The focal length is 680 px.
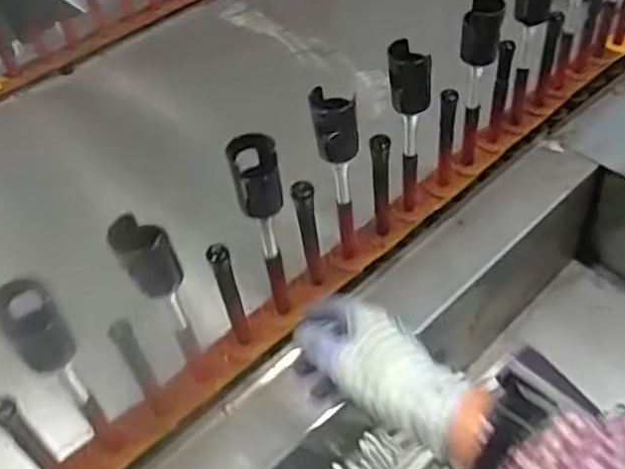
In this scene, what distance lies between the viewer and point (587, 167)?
2.793 feet

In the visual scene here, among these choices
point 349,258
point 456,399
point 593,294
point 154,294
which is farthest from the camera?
point 593,294

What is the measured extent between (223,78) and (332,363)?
730 millimetres

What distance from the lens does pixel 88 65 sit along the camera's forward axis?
108.4cm

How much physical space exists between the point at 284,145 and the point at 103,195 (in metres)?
0.309

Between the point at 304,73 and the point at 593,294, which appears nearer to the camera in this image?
the point at 593,294

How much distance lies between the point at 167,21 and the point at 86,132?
0.736ft

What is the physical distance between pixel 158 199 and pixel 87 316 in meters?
0.223

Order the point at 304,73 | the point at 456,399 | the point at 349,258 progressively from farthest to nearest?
the point at 304,73
the point at 349,258
the point at 456,399

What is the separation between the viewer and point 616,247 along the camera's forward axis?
90.8 cm

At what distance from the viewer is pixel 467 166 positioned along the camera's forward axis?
827 millimetres

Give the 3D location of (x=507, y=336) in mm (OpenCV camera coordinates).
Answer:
(267, 139, 924)

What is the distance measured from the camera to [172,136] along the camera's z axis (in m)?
1.135

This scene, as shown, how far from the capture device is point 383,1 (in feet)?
4.374

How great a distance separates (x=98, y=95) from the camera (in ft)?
3.602

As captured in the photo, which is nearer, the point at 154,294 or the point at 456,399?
the point at 456,399

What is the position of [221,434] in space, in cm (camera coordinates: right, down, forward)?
(-9.0, 19.8, 68.7)

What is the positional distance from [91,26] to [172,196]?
30.0 cm

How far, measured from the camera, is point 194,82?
1114 millimetres

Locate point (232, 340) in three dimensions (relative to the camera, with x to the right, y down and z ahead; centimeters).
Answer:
(-8.1, 10.6, 69.4)

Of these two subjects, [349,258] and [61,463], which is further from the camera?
[349,258]

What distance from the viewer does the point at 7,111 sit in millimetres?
1053

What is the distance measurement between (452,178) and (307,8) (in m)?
0.739
